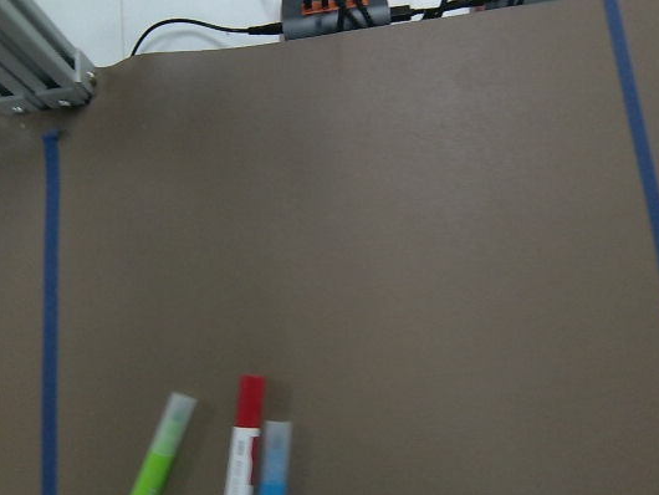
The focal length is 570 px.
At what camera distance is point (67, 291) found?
1.270 feet

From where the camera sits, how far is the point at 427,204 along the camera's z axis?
1.256ft

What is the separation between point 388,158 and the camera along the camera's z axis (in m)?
0.392

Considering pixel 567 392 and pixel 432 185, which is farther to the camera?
pixel 432 185

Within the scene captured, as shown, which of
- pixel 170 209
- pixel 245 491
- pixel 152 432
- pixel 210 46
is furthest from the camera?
pixel 210 46

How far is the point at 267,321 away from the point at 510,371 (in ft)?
0.511

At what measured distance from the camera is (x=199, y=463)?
357 millimetres

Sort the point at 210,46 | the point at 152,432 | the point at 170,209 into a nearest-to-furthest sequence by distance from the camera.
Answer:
the point at 152,432, the point at 170,209, the point at 210,46

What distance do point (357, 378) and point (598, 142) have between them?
22.5cm

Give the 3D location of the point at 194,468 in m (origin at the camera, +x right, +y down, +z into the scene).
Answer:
(-0.084, 0.137, 0.356)

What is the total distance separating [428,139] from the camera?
39.3cm

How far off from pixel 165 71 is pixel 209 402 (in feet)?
0.769

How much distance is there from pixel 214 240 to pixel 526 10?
275 mm

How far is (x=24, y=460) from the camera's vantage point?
1.196 feet

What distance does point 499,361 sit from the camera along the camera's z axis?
357 millimetres

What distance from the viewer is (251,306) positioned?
0.376 meters

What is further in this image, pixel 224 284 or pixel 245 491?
pixel 224 284

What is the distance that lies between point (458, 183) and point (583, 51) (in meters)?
0.132

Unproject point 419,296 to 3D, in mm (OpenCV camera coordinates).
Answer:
(58, 32, 369)

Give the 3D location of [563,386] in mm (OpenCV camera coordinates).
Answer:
(144, 85, 351)

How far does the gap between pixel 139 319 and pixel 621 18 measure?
1.287ft

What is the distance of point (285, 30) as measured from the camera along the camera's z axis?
19.85 inches

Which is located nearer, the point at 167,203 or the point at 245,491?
the point at 245,491
